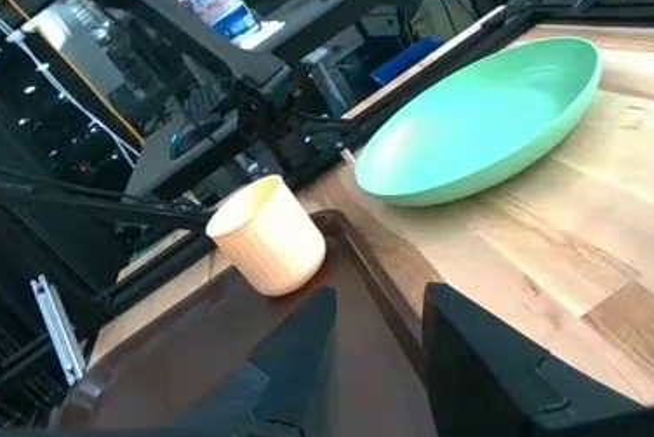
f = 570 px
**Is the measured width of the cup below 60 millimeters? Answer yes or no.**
no

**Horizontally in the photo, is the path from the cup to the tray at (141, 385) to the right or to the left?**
left

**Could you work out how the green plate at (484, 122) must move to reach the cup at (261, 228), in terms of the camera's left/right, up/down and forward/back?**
left by 225 millimeters / down by 109 millimeters / back by 94 millimeters

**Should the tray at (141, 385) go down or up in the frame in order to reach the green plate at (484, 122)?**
up

